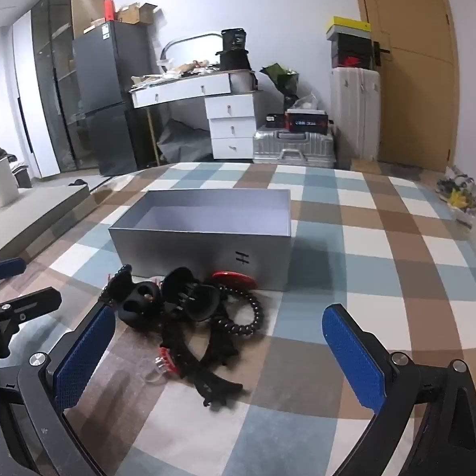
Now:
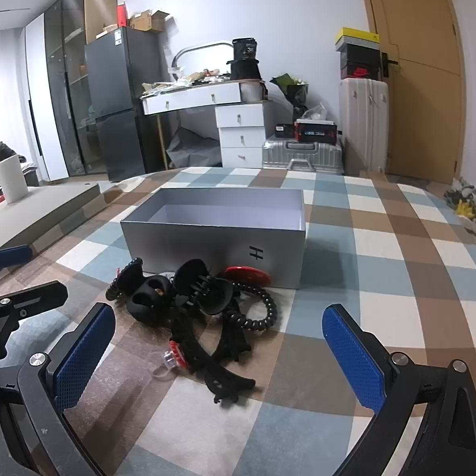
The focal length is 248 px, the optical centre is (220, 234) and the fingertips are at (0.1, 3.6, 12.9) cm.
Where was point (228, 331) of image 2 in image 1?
[216, 336]
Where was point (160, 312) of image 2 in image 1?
[151, 317]
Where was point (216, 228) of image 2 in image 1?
[202, 234]
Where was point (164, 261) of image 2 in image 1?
[154, 265]
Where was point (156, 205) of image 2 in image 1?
[143, 209]
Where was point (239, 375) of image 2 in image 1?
[226, 380]
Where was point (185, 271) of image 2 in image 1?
[173, 279]
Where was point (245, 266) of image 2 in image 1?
[232, 271]
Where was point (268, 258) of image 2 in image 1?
[254, 262]
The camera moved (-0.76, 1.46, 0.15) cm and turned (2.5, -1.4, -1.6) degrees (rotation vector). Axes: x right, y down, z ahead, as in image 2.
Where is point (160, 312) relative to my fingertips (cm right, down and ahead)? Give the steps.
Match in image 1: (151, 317)
Lens distortion: too large to triangulate
Depth ≈ 19.9 cm
Right of the camera ≈ -5.0 cm
Down from the camera ≈ 6.7 cm
Offset = (right, down, depth) - fingertips = (-5.0, 6.7, 19.9) - (0.1, 3.6, 12.9) = (-5.1, 3.1, 7.0) cm
Would the fingertips close on that exact spot? no
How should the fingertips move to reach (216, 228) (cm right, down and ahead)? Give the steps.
Match in image 1: (202, 234)
Lens distortion: small
Without the rotation = (202, 234) rotated by (-2.5, 1.4, 1.6) degrees = (208, 244)
Shift in y = 244 - 228 = 16 px
Pixels from centre = 244 - 234 = 10 px
Depth = (focal length × move down - pixels from centre × move ahead) / shift = (248 × 1.46 - 10 × 0.15) / 16 = (362.08 - 1.5) / 16 = 360.58 / 16 = 22.5 cm
Right of the camera = (x - centre x) × depth / focal length = (216 - 220) × 22.5 / 248 = -0.4 cm
Down from the camera = (y - centre y) × depth / focal length = (228 - 234) × 22.5 / 248 = -0.5 cm
Offset = (right, down, depth) - fingertips = (-0.4, -0.5, 22.5) - (0.1, 3.6, 12.9) = (-0.5, -4.1, 9.6) cm
Would the fingertips close on that exact spot? no
